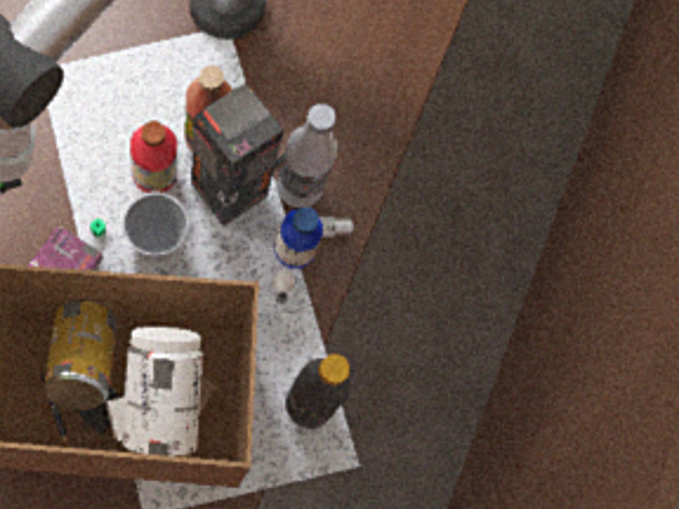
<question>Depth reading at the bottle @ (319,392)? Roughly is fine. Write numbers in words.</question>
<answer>One hundred thirty centimetres</answer>
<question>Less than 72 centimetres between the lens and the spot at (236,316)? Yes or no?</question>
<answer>No</answer>
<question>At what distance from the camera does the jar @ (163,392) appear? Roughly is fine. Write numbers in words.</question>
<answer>One hundred twenty-three centimetres</answer>
